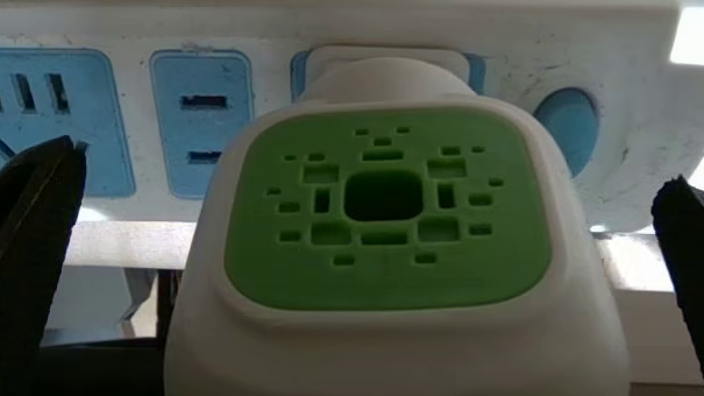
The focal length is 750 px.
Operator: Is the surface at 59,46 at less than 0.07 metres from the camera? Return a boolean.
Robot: False
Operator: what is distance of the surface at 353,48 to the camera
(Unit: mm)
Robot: 124 millimetres.
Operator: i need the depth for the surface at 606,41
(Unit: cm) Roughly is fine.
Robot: 13 centimetres.
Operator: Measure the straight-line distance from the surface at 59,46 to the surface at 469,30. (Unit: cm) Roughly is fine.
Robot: 7 centimetres.
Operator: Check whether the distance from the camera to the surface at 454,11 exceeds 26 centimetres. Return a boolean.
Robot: False
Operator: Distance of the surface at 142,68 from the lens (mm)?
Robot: 125 millimetres.
